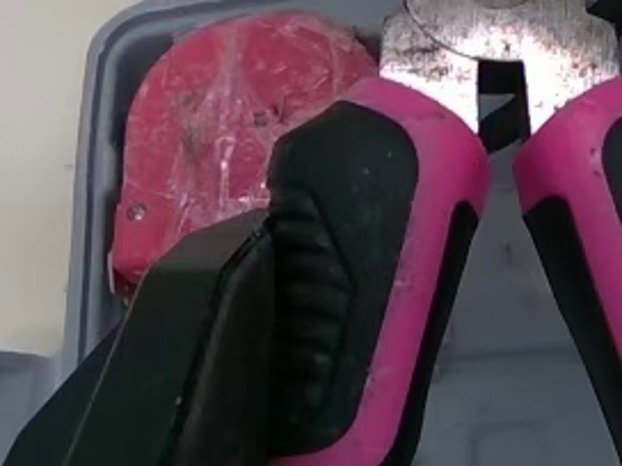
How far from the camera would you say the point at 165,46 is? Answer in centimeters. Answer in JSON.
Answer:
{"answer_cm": 20.9}
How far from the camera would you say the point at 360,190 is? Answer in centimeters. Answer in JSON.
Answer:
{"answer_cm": 8.6}
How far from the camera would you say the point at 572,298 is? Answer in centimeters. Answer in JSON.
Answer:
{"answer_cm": 8.7}
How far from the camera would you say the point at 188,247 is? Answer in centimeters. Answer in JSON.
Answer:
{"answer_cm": 7.9}
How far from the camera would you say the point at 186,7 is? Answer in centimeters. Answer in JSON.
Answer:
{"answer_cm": 20.5}
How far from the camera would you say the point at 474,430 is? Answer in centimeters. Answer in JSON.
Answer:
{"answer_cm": 17.6}
